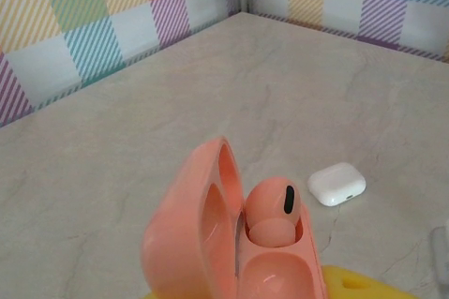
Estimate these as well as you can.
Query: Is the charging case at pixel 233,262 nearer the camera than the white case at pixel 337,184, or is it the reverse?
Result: the charging case
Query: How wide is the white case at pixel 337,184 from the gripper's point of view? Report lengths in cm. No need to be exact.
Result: 6 centimetres
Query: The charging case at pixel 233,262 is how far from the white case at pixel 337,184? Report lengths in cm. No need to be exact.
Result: 32 centimetres
